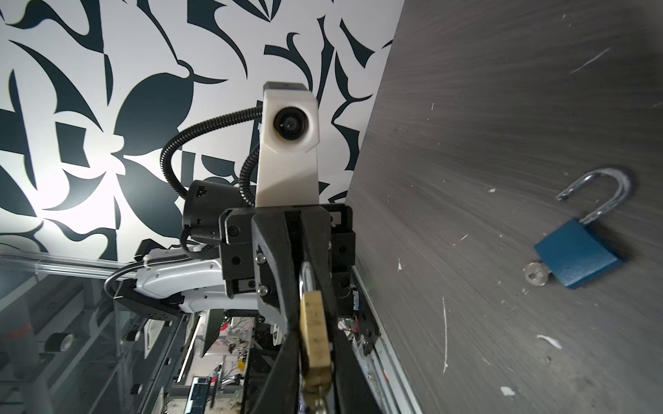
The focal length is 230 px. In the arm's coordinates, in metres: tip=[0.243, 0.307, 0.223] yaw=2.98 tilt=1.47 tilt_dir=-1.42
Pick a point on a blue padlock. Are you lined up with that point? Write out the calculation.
Blue padlock: pixel (576, 257)
Going straight down, the gripper lands at: (644, 374)
Gap right in the image ≈ 0.019 m (measured parallel to the ground, though from here the point appears left of the landing spot)
Gap up in the image ≈ 0.063 m
Image right, in the arm's axes = (cos(yaw), sin(yaw)) = (cos(2.98), sin(2.98)) = (-0.987, 0.161)
Image up, in the arm's axes = (-sin(yaw), cos(yaw)) = (-0.161, -0.987)
Move = gap right × image right + gap up × image up = 0.019 × (-0.987, 0.161) + 0.063 × (-0.161, -0.987) = (-0.029, -0.059) m
Target = tip + move = (0.243, 0.307) + (-0.029, -0.059) = (0.214, 0.248) m
Distance to move = √((-0.029)² + (-0.059)²) = 0.066 m
Lined up (within 0.02 m)? 0.066 ≥ 0.02, so no
